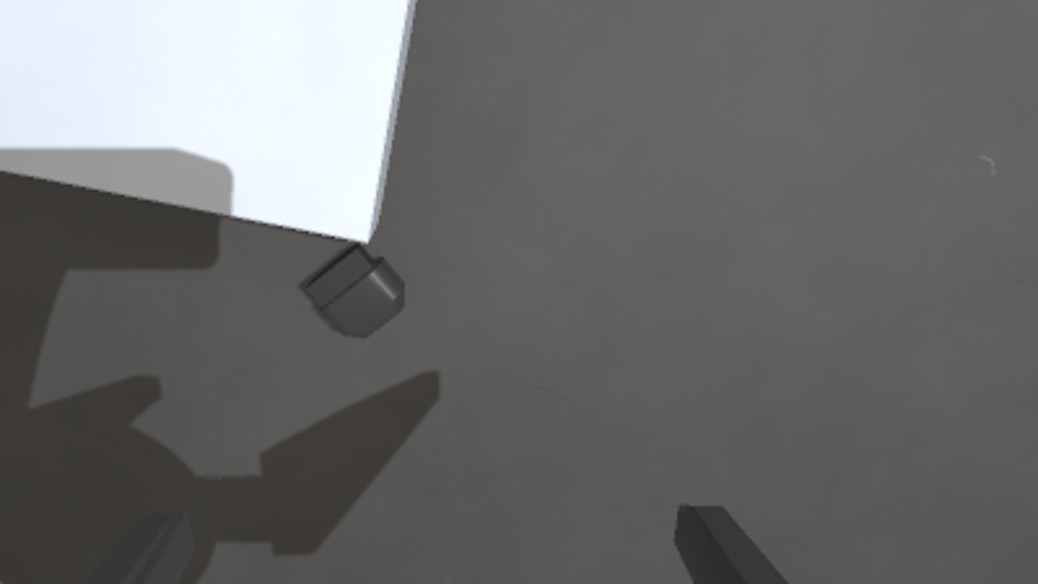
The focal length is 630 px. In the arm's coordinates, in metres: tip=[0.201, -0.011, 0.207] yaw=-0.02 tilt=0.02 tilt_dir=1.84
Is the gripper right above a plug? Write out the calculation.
Plug: pixel (359, 292)
Spot straight below the gripper: (442, 287)
Error right in the picture ≈ -0.029 m
Error up in the picture ≈ 0.004 m
Picture right, in the arm's axes = (cos(yaw), sin(yaw)) = (cos(-0.02), sin(-0.02)) = (1.000, -0.020)
Picture up, in the arm's axes = (-sin(yaw), cos(yaw)) = (0.020, 1.000)
Move = error right * picture right + error up * picture up = -0.029 * (1.000, -0.020) + 0.004 * (0.020, 1.000) = (-0.029, 0.005) m
Target = tip + move = (0.201, -0.011) + (-0.029, 0.005) = (0.172, -0.006) m
Length of the move = sqrt((-0.029)^2 + 0.005^2) = 0.029 m
Lined up (within 0.02 m)? 0.029 >= 0.02, so no
